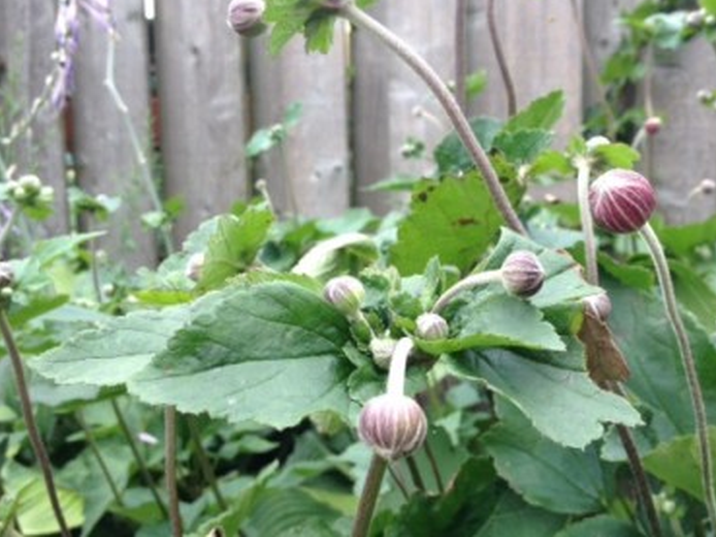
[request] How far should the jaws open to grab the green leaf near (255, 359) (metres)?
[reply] 0.025 m
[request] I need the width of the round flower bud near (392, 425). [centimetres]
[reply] 1.2 cm
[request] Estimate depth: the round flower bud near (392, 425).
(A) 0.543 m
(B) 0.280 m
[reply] B
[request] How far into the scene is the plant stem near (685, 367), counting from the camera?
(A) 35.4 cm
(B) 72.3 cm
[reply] A
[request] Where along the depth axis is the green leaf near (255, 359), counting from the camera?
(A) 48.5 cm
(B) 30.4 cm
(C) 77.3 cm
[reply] B
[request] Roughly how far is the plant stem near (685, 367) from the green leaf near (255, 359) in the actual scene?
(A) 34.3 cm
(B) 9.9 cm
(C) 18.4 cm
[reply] B
